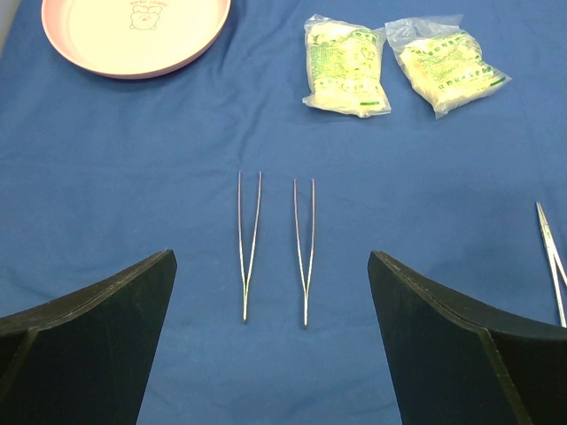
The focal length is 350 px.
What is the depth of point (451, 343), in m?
0.08
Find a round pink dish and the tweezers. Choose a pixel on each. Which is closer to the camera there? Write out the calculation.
Round pink dish: at (119, 39), depth ≈ 38.8 cm
Tweezers: at (552, 252), depth ≈ 30.8 cm
Depths: 30.8 < 38.8
Closer: tweezers
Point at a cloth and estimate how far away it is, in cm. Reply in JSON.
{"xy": [119, 170], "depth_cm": 33.3}
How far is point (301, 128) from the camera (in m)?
0.35
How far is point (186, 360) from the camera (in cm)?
27.9
